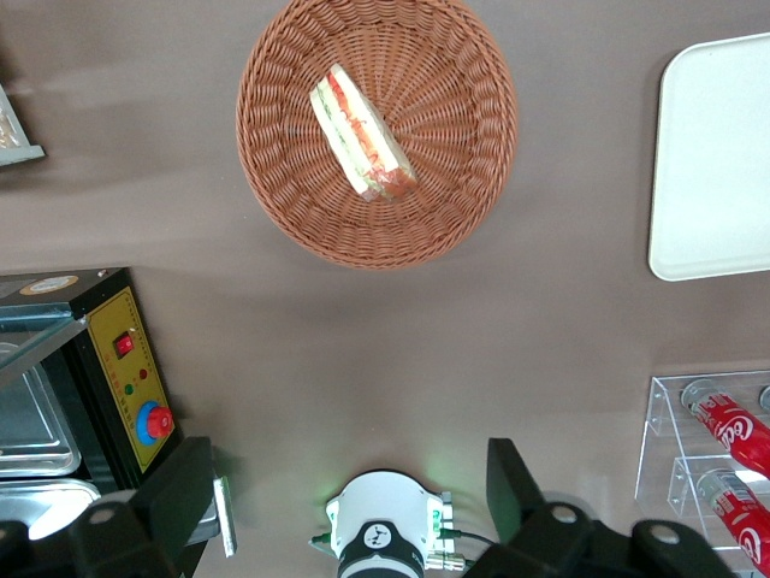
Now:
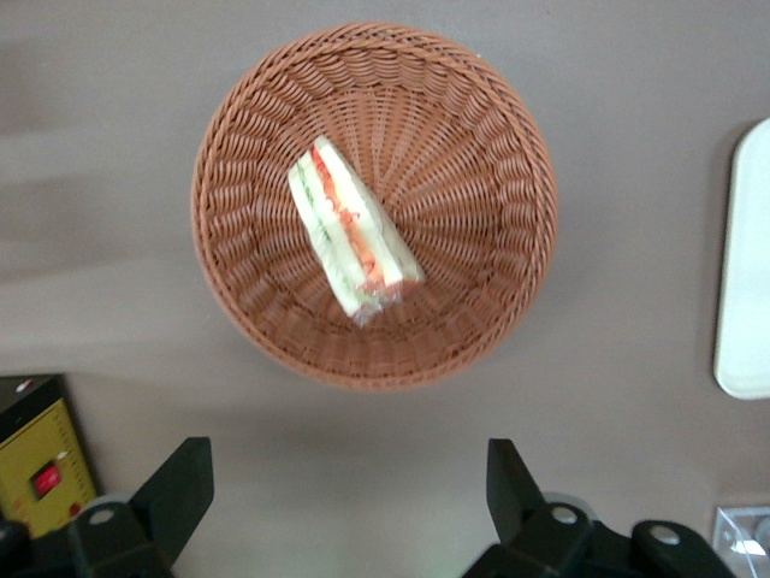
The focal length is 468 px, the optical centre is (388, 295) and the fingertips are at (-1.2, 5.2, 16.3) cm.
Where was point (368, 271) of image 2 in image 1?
[373, 161]
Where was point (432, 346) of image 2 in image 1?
[423, 235]
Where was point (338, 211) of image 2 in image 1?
[350, 120]
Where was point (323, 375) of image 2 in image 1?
[337, 257]
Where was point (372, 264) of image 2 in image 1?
[376, 156]
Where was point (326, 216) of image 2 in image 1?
[341, 124]
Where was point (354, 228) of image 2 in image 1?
[362, 131]
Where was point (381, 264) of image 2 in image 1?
[383, 155]
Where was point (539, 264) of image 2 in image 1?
[504, 165]
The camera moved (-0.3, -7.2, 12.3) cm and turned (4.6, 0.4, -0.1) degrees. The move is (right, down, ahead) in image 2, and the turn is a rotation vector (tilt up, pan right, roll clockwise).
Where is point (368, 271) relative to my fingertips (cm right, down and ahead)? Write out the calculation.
Match in image 1: (373, 161)
Lens distortion: small
Without the rotation = (373, 161) rotated by (-4.6, -0.4, 0.1) degrees = (370, 201)
Parallax in y = 201 - 271 = -70 px
Pixels from centre = 201 - 295 = -94 px
Depth = (focal length * move down - pixels from centre * move ahead) / parallax = (468 * (-7.2) - (-94) * 12.3) / (-70) = (-3369.6 - (-1156.2)) / (-70) = -2213.4 / (-70) = 31.6 cm
Right of the camera = (x - centre x) * depth / focal length = (368 - 388) * 31.6 / 468 = -1.4 cm
Down from the camera = (y - centre y) * depth / focal length = (271 - 295) * 31.6 / 468 = -1.6 cm
From the fingertips = (right, down, depth) - fingertips = (-1.4, -1.6, 31.6) - (-1.2, 5.2, 16.3) = (-0.2, -6.8, 15.3) cm
Would closing now pinch that exact spot? no
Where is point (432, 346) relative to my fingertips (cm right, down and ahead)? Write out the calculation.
Match in image 1: (423, 235)
Lens distortion: small
Without the rotation = (423, 235) rotated by (-4.6, -0.4, 0.1) degrees = (420, 273)
Parallax in y = 273 - 346 = -73 px
Pixels from centre = 273 - 295 = -22 px
Depth = (focal length * move down - pixels from centre * move ahead) / parallax = (468 * (-7.2) - (-22) * 12.3) / (-73) = (-3369.6 - (-270.6)) / (-73) = -3099 / (-73) = 42.5 cm
Right of the camera = (x - centre x) * depth / focal length = (432 - 388) * 42.5 / 468 = 4.0 cm
Down from the camera = (y - centre y) * depth / focal length = (346 - 295) * 42.5 / 468 = 4.6 cm
From the fingertips = (right, down, depth) - fingertips = (4.0, 4.6, 42.5) - (-1.2, 5.2, 16.3) = (5.2, -0.6, 26.2) cm
Would closing now pinch that exact spot? no
